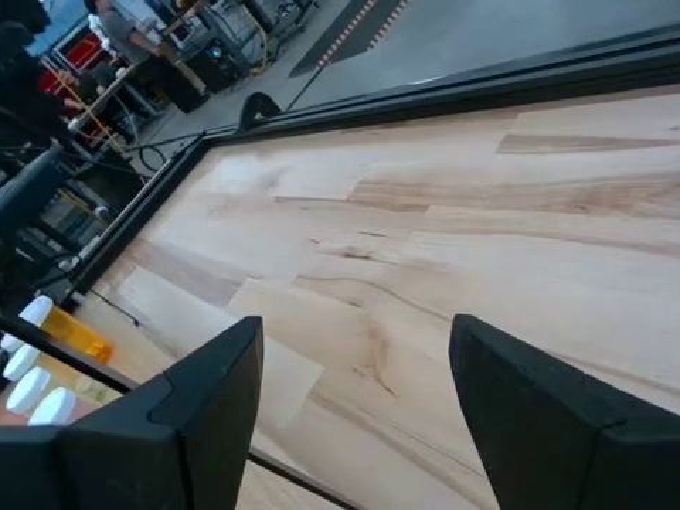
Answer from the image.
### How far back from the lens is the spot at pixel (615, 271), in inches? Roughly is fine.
approx. 8 inches

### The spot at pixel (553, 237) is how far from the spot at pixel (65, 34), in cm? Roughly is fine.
approx. 460 centimetres

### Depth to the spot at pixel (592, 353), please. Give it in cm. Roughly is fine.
approx. 19 centimetres

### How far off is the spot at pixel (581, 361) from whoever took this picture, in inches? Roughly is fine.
approx. 8 inches

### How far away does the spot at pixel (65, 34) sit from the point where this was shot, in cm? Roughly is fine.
approx. 369 centimetres

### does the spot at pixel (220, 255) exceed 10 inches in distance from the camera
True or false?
true

